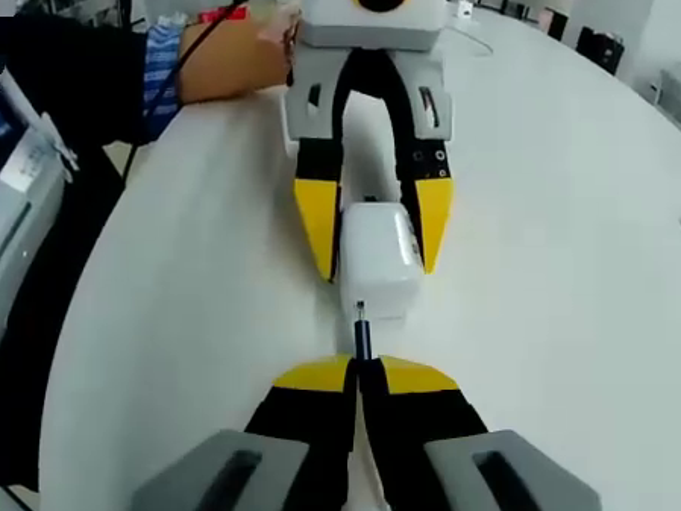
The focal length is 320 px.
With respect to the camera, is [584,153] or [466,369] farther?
[584,153]

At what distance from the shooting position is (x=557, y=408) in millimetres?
124

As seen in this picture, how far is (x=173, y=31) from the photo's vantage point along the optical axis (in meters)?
0.235

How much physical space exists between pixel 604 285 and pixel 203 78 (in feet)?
1.330

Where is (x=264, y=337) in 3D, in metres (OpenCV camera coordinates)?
(-0.037, 0.040, 0.150)

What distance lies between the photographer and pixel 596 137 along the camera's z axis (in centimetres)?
32.4

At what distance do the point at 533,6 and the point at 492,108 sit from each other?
651.0cm

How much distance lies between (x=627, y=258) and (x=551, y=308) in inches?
4.55

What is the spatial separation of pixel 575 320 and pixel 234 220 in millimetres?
224

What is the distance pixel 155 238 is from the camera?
0.182 meters

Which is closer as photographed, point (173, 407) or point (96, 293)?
point (173, 407)

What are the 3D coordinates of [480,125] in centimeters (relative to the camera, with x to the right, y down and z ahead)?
(14.7, -13.6, 29.5)

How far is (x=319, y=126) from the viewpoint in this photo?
0.155 meters

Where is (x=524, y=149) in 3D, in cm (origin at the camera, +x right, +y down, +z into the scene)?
(18.6, -10.5, 27.3)

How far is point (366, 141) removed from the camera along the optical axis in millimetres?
259

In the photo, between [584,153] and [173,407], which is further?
[584,153]

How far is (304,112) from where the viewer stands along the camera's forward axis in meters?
0.156

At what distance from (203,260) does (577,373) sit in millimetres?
224

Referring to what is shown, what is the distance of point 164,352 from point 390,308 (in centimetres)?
11.5

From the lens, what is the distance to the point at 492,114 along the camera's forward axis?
0.316 metres

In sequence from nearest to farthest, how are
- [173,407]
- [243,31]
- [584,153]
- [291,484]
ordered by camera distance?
[291,484] → [173,407] → [243,31] → [584,153]

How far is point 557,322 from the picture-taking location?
0.512 ft

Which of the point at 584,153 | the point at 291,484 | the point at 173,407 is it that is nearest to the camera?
the point at 291,484
